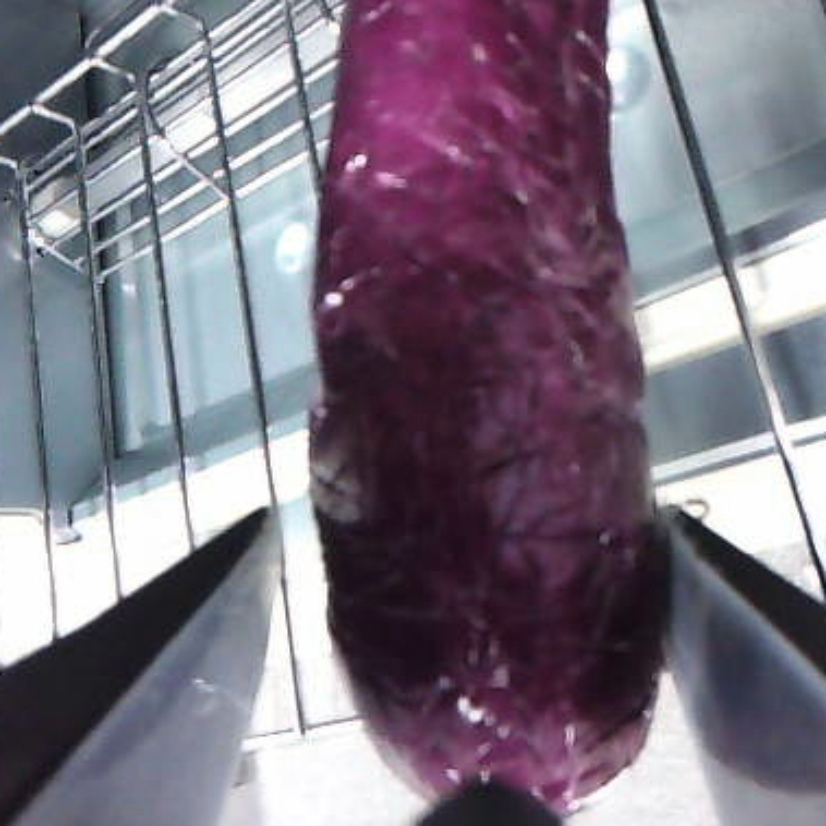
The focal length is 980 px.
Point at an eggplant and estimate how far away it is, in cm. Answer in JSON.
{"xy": [482, 367], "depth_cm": 10.8}
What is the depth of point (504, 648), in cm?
10.4
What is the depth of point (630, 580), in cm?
11.1
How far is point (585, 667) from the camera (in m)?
0.106
